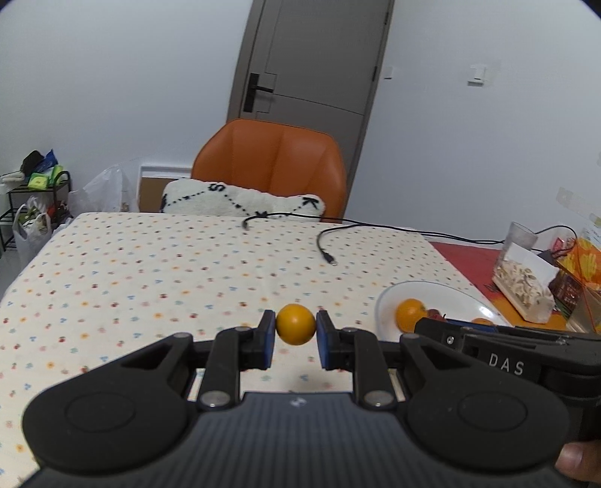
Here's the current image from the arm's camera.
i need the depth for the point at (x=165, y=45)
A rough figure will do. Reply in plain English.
Somewhere near 1123 millimeters.

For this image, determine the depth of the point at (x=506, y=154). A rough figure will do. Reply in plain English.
Its depth is about 769 millimeters.

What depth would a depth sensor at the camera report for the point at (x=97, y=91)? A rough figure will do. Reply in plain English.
Somewhere near 1111 millimeters.

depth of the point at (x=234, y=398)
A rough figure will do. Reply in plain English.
The camera is 61 millimeters from the point at (x=234, y=398).

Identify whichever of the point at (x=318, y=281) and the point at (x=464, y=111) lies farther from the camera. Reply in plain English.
I think the point at (x=464, y=111).

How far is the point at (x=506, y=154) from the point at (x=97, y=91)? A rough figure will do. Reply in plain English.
Straight line: 2058 millimeters.

